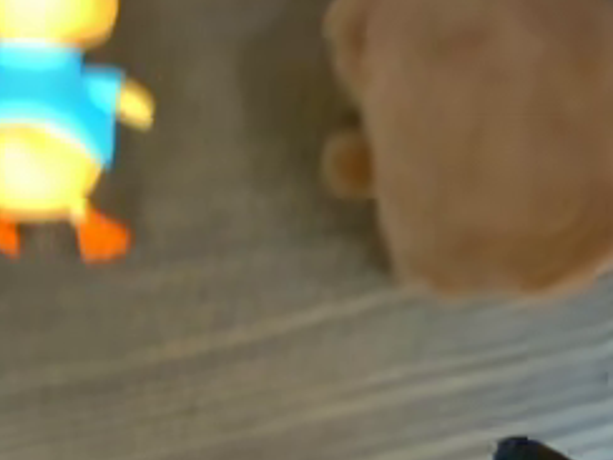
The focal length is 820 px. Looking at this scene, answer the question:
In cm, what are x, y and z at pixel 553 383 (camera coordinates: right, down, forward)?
(7.8, 5.0, 29.8)

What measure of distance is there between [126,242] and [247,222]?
4.3 centimetres

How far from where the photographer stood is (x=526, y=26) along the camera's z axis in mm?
213

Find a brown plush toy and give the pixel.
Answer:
(528,104)

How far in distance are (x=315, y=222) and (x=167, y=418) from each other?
8.4 centimetres

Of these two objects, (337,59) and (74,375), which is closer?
(337,59)

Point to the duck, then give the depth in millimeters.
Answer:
[31,71], 237 millimeters

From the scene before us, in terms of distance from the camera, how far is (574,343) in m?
0.300

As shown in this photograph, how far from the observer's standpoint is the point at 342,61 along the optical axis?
0.252 meters

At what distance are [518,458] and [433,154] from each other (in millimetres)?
135

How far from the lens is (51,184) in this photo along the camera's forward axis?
235 mm

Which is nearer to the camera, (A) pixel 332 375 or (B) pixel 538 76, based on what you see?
(B) pixel 538 76

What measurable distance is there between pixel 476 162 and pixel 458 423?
0.366 feet

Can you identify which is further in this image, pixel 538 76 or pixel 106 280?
pixel 106 280

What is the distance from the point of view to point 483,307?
29.5 cm

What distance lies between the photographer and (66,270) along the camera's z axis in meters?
0.274

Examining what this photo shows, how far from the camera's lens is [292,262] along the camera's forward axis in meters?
0.286

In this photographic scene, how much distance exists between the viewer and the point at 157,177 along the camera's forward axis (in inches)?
11.00

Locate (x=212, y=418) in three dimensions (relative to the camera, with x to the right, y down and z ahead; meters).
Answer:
(-0.033, 0.064, 0.281)
